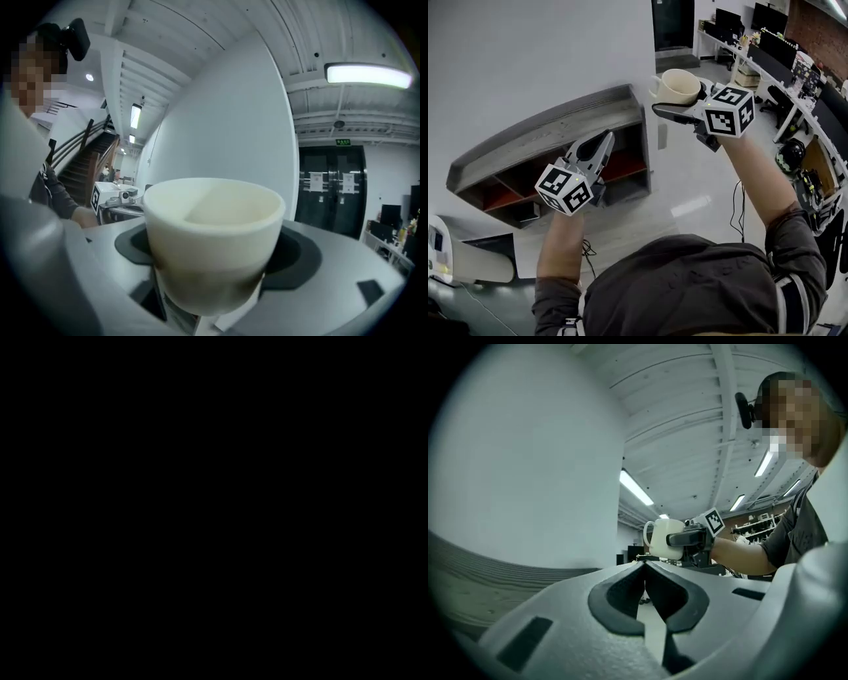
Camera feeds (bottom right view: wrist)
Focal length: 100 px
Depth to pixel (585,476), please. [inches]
11.9
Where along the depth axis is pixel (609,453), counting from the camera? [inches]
17.9
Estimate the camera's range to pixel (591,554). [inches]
10.5
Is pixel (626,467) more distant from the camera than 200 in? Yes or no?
no
